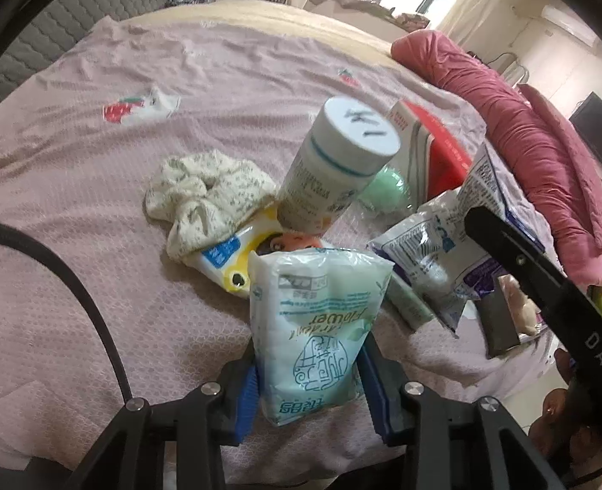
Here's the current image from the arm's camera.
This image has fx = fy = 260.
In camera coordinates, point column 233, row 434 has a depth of 6 centimetres.
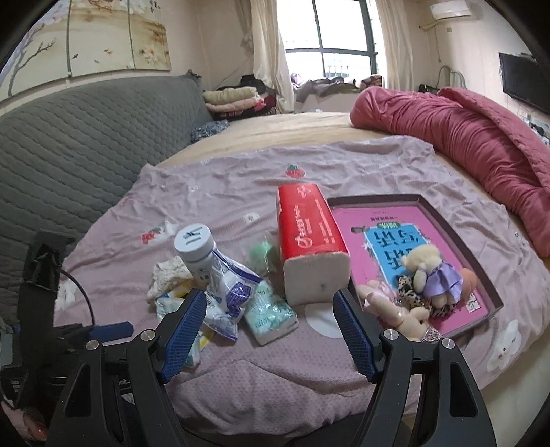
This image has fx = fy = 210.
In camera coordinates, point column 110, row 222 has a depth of 50 centimetres.
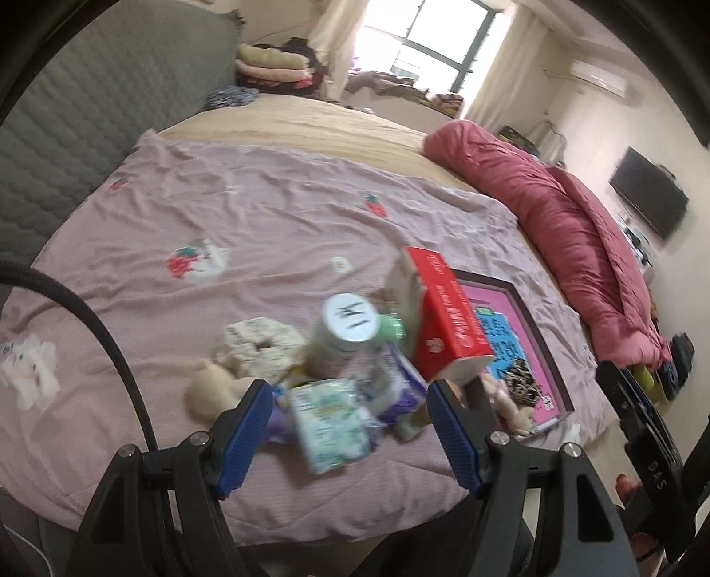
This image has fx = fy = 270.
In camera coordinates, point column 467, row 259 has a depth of 57 centimetres.
